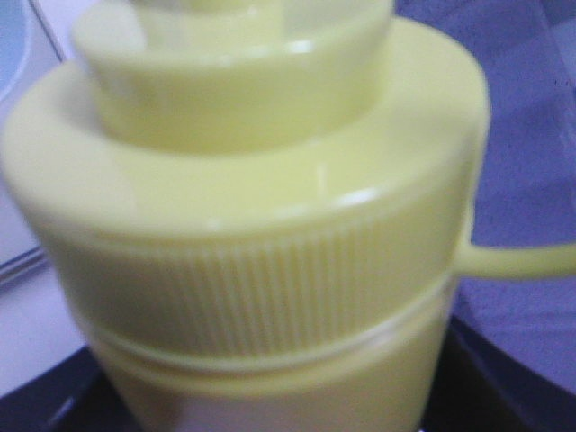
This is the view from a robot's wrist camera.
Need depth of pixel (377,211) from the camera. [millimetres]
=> approx. 72mm
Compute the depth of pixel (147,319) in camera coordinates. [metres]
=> approx. 0.061m
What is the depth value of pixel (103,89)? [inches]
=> approx. 3.4in
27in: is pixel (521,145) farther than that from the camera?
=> no
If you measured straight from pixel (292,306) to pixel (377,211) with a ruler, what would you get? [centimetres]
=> approx. 2.1cm
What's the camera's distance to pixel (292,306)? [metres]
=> approx. 0.064m
